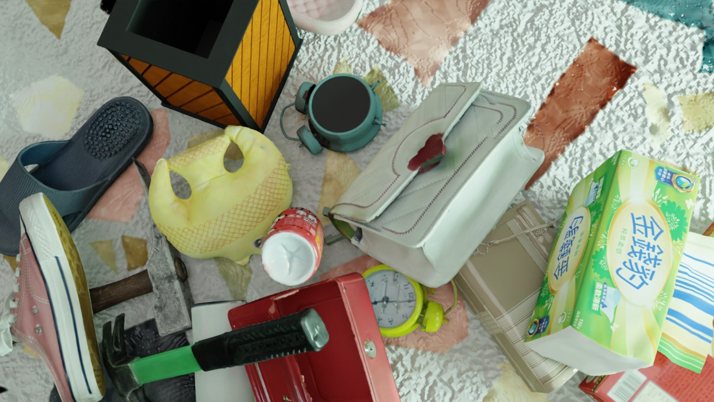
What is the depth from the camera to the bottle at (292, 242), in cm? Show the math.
Edges: (293, 207), (293, 286)
Real size across the view ≈ 8.5 cm
Apparent size = 286 − 207 = 79 px
Focal length ≈ 590 px
Depth = focal length × real size ÷ apparent size = 590 × 8.5 ÷ 79 = 63.5 cm
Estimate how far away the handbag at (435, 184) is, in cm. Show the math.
Edges: (516, 97), (376, 259)
Real size across the view ≈ 22.3 cm
Apparent size = √((516 − 376)² + (259 − 97)²) = 214 px
Depth = focal length × real size ÷ apparent size = 590 × 22.3 ÷ 214 = 61.5 cm
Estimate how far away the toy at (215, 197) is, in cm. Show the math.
Edges: (148, 194), (292, 194)
Real size across the view ≈ 16.7 cm
Apparent size = 292 − 148 = 144 px
Depth = focal length × real size ÷ apparent size = 590 × 16.7 ÷ 144 = 68.4 cm
